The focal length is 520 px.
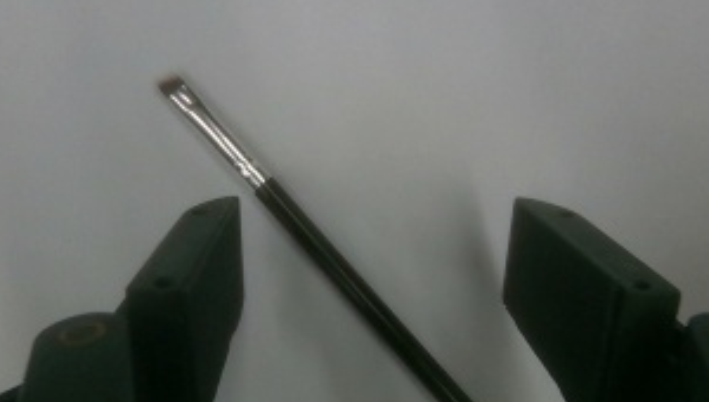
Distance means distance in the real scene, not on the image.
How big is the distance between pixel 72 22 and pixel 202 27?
33mm

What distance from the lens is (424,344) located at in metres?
0.123

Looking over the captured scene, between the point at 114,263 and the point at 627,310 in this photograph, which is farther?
the point at 114,263

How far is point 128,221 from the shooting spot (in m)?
0.122

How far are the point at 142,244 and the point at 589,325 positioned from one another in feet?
0.319

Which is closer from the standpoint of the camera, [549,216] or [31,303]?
[549,216]

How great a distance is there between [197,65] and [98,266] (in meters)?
0.055

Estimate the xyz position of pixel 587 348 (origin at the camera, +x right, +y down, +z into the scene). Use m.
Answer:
(0.033, 0.021, 0.075)

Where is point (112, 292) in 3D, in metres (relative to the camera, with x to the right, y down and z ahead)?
(-0.058, 0.022, 0.121)

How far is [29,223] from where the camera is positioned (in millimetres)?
121

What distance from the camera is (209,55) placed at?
125 millimetres

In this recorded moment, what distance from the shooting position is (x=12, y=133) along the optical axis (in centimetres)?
12.2

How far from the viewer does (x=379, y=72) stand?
4.98 inches

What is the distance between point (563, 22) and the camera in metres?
0.129

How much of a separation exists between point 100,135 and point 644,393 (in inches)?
4.79

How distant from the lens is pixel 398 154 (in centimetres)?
12.6

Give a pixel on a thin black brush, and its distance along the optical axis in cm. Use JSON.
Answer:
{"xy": [301, 223], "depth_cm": 12.2}
